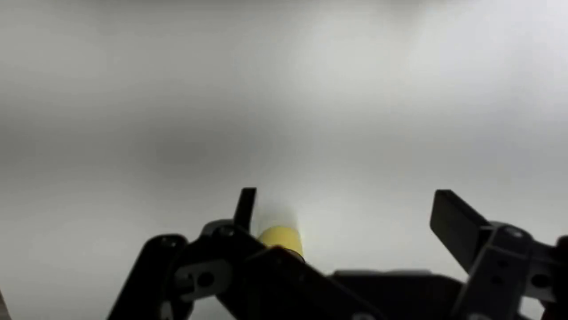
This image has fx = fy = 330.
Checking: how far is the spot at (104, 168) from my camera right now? 58.4 centimeters
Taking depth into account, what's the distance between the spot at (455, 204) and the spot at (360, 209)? 50.3 centimeters
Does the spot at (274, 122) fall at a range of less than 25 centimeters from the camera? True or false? False
